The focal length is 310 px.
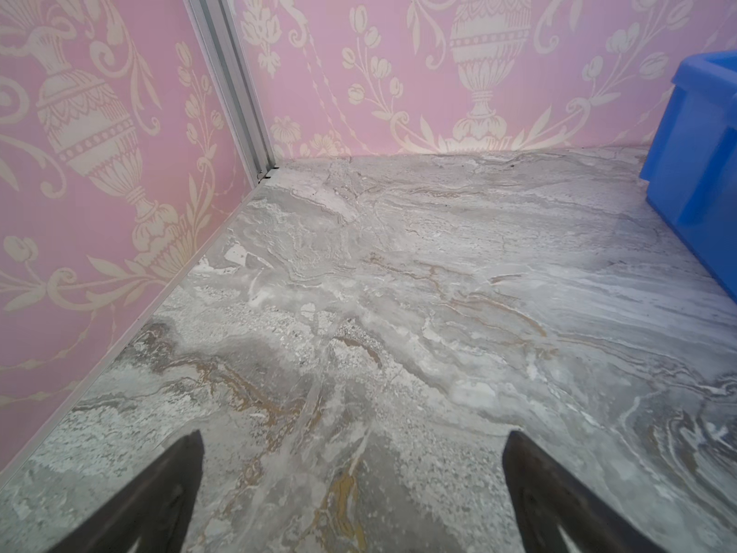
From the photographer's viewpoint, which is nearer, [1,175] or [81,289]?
[1,175]

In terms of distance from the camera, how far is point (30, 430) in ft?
0.76

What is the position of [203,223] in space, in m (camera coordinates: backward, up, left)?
(-0.397, 0.066, 0.219)

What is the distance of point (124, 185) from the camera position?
291mm

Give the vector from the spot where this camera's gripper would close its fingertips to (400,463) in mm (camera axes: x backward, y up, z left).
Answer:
(-61, -37, -21)

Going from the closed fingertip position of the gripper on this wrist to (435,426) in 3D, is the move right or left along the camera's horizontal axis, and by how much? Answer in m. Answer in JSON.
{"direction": "right", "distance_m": 0.041}

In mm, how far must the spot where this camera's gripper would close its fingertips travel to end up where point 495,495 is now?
90

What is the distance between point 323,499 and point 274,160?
456 mm

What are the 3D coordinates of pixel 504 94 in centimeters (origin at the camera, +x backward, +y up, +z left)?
(-37.9, 20.5, -16.1)

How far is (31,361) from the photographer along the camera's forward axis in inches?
9.02

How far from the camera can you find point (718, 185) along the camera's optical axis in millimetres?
206

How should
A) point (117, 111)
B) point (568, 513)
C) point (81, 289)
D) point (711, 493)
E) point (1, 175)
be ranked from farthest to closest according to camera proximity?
1. point (117, 111)
2. point (81, 289)
3. point (1, 175)
4. point (711, 493)
5. point (568, 513)

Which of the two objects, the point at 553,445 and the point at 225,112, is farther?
the point at 225,112

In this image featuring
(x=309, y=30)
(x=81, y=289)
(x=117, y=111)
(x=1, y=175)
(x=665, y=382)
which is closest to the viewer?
(x=665, y=382)

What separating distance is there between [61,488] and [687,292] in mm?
385

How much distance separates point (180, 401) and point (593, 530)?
0.21m

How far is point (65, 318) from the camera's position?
0.25 meters

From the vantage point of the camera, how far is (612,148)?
353 mm

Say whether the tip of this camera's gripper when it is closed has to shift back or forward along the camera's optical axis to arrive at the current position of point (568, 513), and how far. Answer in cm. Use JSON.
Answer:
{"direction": "back", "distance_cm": 2.5}

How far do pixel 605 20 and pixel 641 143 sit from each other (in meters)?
0.14

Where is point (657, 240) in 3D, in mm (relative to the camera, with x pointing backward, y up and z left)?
(-245, 25, -216)

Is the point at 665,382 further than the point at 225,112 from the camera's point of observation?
No

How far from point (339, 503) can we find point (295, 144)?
1.472 feet

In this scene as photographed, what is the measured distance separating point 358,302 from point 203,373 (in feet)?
0.38

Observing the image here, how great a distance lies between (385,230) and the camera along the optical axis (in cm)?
29.6

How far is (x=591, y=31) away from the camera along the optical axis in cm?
32.9

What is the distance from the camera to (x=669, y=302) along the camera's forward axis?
0.21 meters
